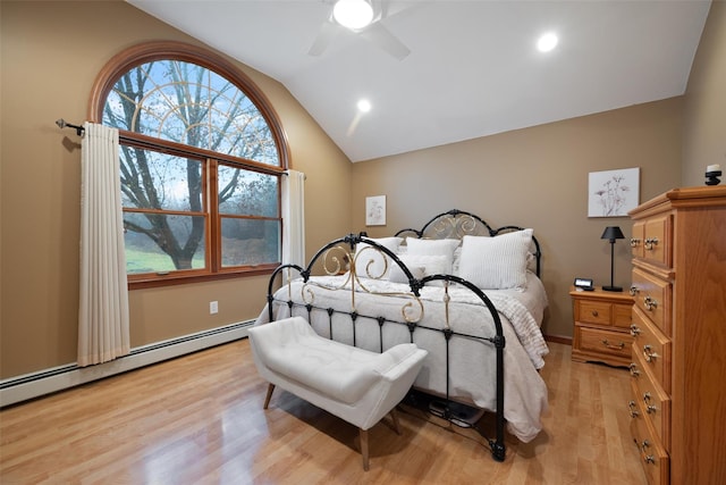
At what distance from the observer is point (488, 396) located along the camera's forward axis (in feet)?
4.82

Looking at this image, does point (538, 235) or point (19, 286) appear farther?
point (538, 235)

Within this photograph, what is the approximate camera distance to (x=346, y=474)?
139 cm

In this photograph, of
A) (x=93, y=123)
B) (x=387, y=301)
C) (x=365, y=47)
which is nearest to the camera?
(x=387, y=301)

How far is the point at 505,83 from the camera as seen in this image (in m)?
2.89

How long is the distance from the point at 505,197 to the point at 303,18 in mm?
2692

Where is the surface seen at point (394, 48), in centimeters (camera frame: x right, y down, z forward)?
(23, -142, 217)

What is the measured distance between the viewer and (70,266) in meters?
2.22

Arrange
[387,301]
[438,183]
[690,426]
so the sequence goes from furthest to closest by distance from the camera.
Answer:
[438,183]
[387,301]
[690,426]

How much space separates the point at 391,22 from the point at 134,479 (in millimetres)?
3475

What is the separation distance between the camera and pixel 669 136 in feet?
8.51

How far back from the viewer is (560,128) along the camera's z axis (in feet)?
9.99

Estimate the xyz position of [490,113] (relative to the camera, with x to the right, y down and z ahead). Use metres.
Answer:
(1.38, -1.40, 3.21)

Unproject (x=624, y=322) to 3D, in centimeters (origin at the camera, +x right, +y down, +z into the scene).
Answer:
(213, 65, 242)

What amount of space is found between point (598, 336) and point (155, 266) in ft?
13.0

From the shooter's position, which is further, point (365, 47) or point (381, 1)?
point (365, 47)

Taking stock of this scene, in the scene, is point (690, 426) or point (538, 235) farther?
point (538, 235)

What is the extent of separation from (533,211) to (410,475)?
111 inches

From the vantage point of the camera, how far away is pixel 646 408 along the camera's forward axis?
1.25 m

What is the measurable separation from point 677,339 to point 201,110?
12.4 feet

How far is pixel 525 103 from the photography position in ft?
9.88

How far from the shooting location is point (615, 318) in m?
2.45

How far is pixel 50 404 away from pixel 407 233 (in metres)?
3.67
